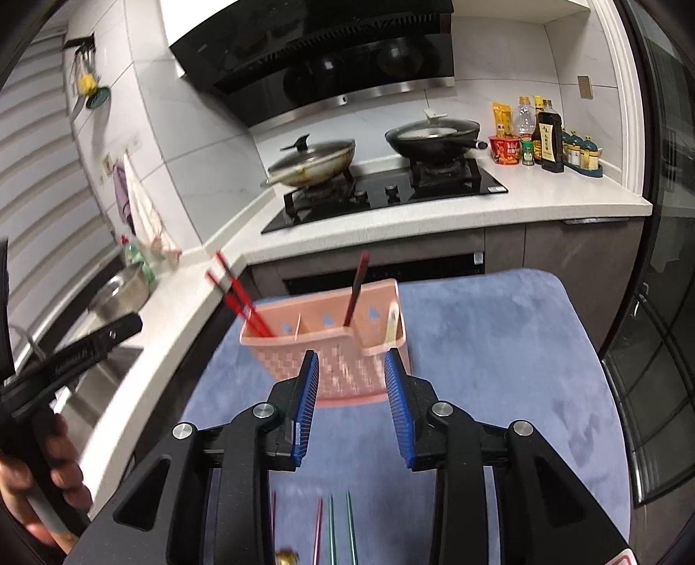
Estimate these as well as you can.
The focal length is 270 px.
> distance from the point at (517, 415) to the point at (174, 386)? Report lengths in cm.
~62.8 cm
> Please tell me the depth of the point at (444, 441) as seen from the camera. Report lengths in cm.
~6.5 cm
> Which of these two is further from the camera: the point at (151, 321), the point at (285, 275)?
the point at (285, 275)
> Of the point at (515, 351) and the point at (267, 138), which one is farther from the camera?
the point at (267, 138)
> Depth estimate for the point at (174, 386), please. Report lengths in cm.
~47.2 cm
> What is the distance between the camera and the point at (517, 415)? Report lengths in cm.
~26.0 cm
